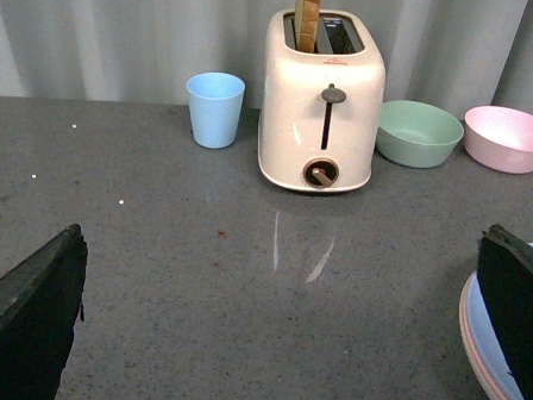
Q: How much does the wrist need to advance for the fingertips to be even with the toaster at column 324, row 94, in inches? Leave out the unit.
A: 14.0
Q: teleop check: sideways distance from claw to the toaster at column 324, row 94, in inches?
A: 3.1 to the right
